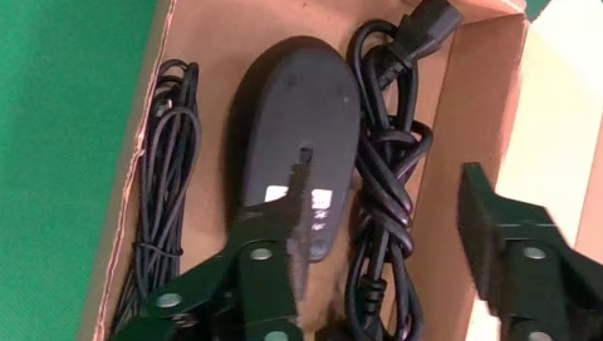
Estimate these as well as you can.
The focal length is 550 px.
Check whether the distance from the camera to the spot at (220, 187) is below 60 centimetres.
yes
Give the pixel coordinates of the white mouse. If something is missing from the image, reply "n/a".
n/a
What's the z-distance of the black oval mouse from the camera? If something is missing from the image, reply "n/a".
The distance between the lens and the black oval mouse is 25.3 centimetres.
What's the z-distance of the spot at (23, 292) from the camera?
As far as I can tell, the spot at (23, 292) is 22.9 centimetres from the camera.
